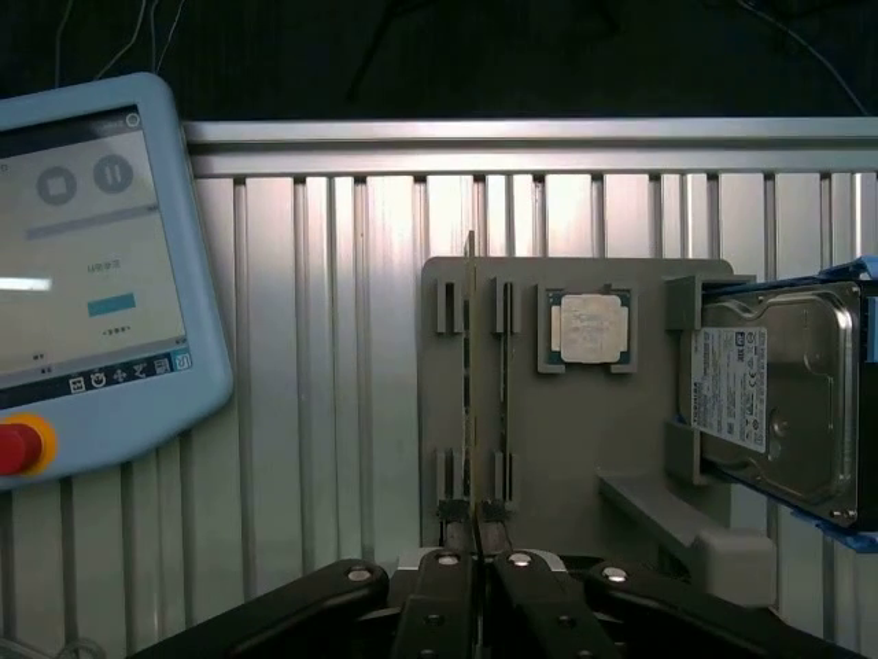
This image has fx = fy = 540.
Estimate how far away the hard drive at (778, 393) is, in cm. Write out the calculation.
Real span ≈ 10.2 cm
Opposite edges: (778, 284), (778, 499)
Span in the image = 499 - 284 = 215 px
Distance from the camera = focal length * real span / span in the image = 540 * 10.2 / 215 = 25.6 cm
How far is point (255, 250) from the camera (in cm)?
35.6
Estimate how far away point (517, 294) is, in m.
0.332
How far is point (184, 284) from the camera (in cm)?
32.2
